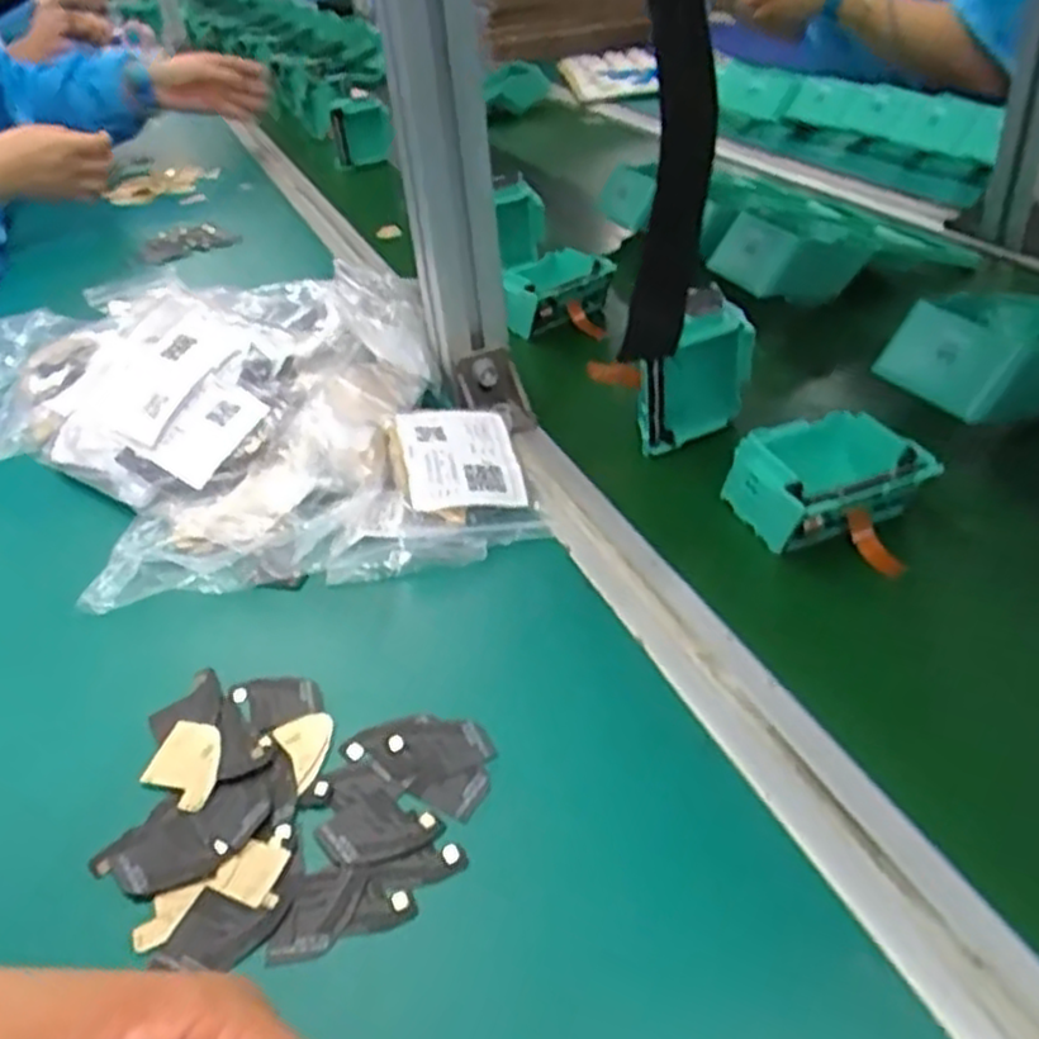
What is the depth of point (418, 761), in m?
0.340
